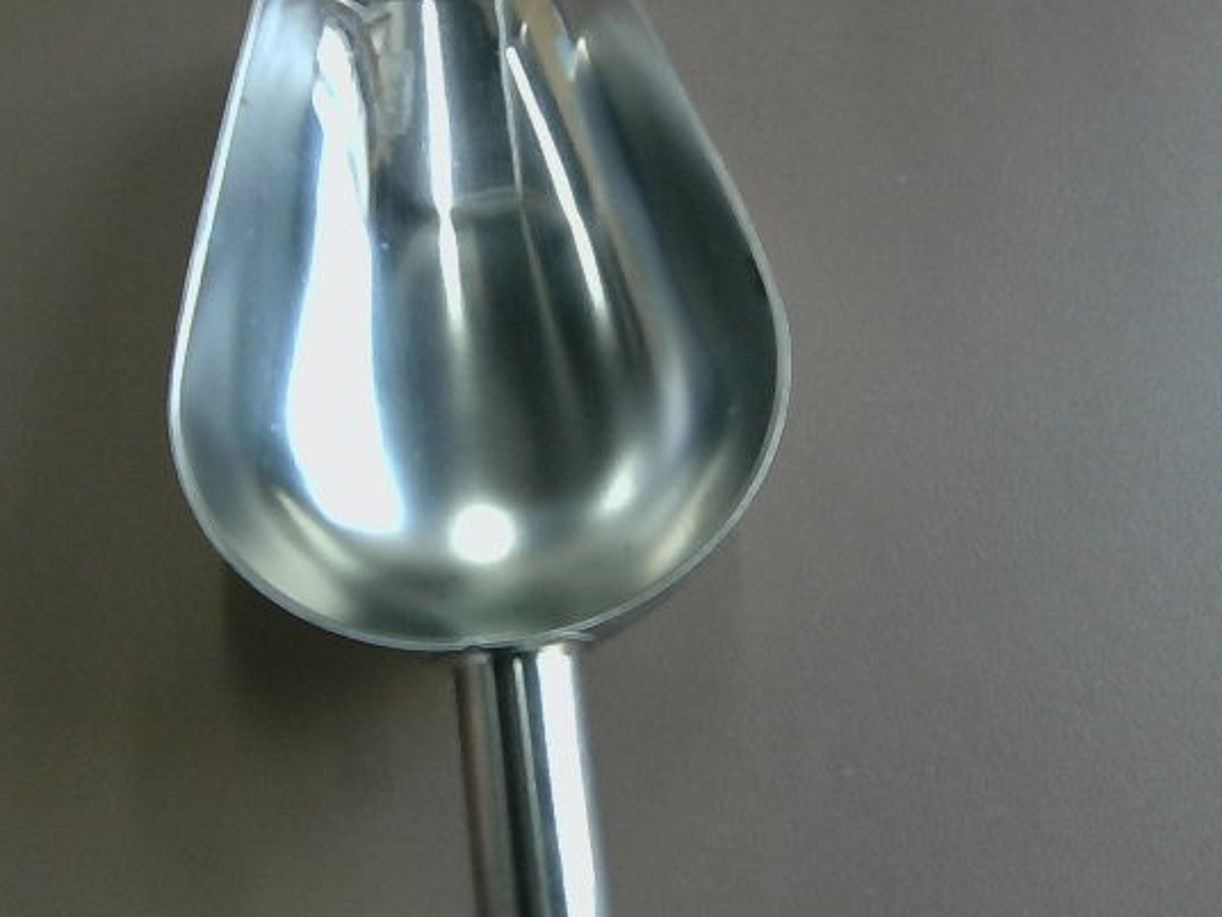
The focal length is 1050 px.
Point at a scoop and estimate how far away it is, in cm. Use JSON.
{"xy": [484, 361], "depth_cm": 19.3}
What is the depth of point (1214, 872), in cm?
17.9
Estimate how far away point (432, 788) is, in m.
0.189
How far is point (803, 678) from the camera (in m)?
0.190
